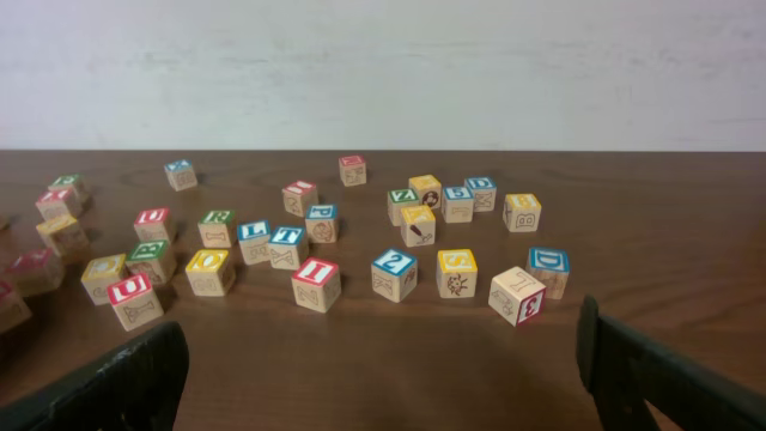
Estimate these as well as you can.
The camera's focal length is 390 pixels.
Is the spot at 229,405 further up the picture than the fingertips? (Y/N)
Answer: N.
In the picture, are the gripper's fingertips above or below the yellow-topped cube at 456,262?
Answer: The gripper's fingertips appear below the yellow-topped cube at 456,262 in the picture.
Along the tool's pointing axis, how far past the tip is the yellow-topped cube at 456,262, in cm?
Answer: That'd be 21.0 cm.
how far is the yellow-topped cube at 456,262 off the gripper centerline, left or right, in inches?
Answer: About 2.5 in to the right, I think.
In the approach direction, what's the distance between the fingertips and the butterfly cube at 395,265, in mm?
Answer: 209 mm more.
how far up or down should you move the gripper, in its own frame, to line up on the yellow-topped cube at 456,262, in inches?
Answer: Move 4.0 in down.
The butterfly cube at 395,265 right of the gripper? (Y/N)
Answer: Y.
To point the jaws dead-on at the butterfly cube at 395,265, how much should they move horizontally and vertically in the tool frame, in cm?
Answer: It's 1.2 cm to the right and 10.4 cm down in the gripper's frame.
